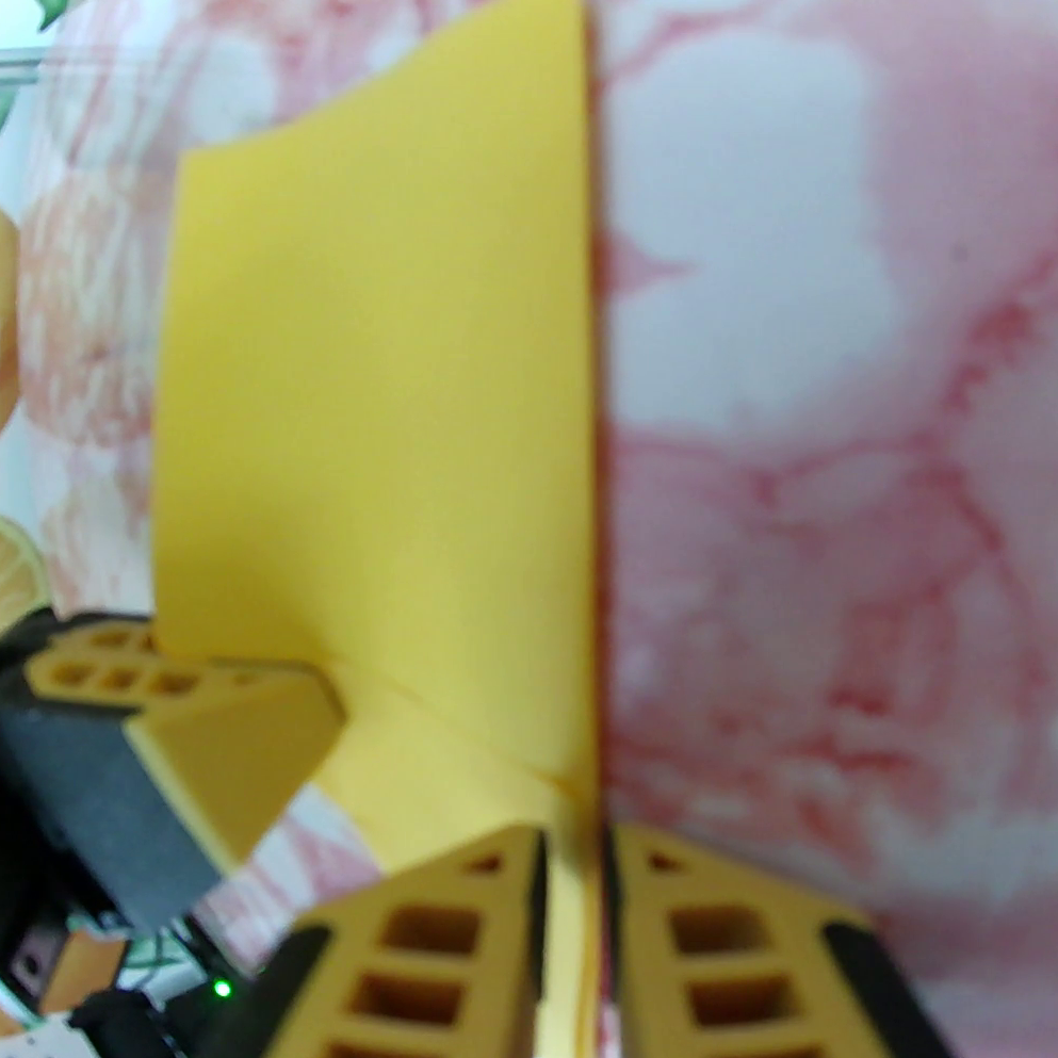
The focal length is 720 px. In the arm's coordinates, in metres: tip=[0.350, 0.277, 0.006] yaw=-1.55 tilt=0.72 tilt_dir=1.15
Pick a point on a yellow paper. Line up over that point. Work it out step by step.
Yellow paper: at (375, 482)
Going straight down, the gripper lands at: (620, 851)
Gap right in the image ~ -0.044 m
Gap up in the image ~ 0.050 m
Image right, in the arm's axes = (cos(yaw), sin(yaw)) = (cos(-1.55), sin(-1.55)) = (0.021, -1.000)
Image up, in the arm's axes = (-sin(yaw), cos(yaw)) = (1.000, 0.021)
Move = gap right * image right + gap up * image up = -0.044 * (0.021, -1.000) + 0.050 * (1.000, 0.021) = (0.049, 0.045) m
Goal = tip + move = (0.350, 0.277) + (0.049, 0.045) = (0.399, 0.322) m
Distance to move = sqrt(0.049**2 + 0.045**2) = 0.067 m
Already lined up (within 0.02 m)? 0.067 >= 0.02, so no
